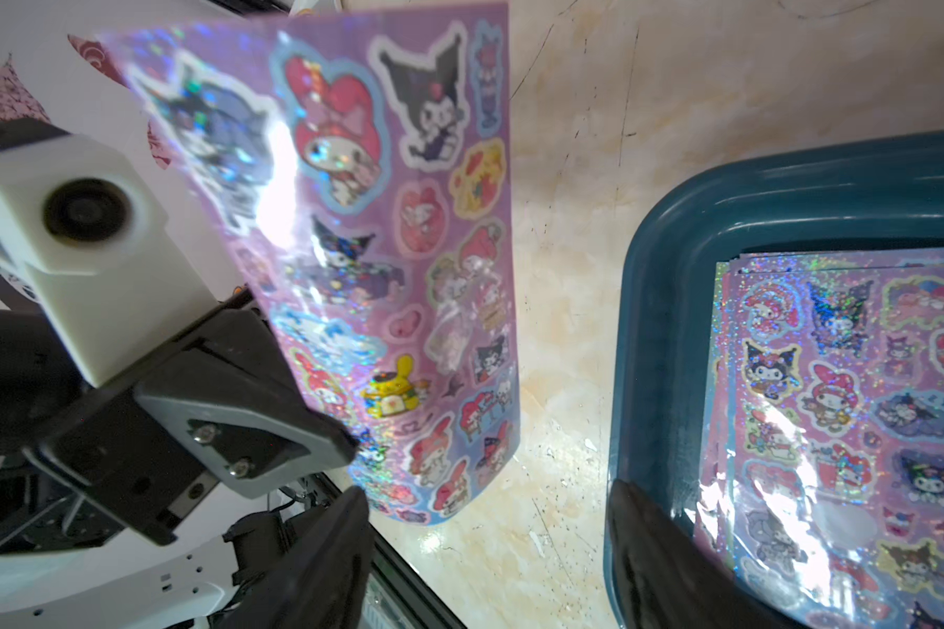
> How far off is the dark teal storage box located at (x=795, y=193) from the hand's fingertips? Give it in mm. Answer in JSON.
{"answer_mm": 184}
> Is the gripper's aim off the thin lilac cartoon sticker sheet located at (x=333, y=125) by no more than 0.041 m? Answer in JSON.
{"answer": false}
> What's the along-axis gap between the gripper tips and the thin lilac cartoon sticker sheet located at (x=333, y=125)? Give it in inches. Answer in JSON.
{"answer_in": 0.5}
